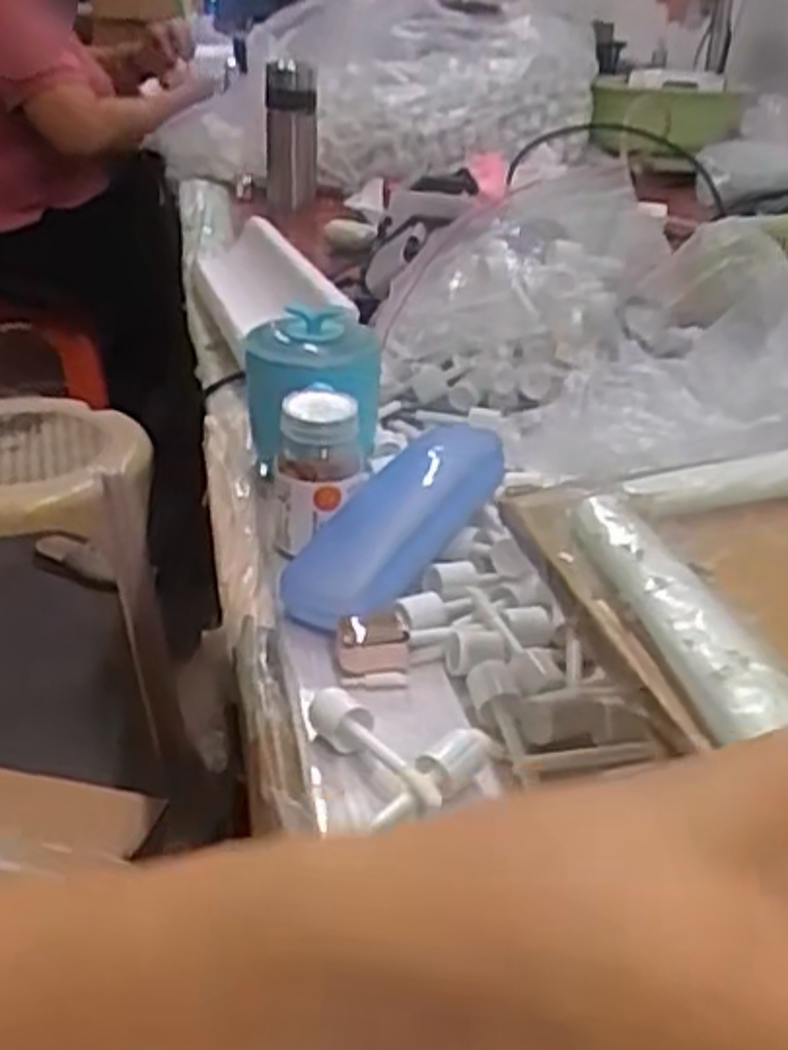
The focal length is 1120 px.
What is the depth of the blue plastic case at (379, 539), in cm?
57.8
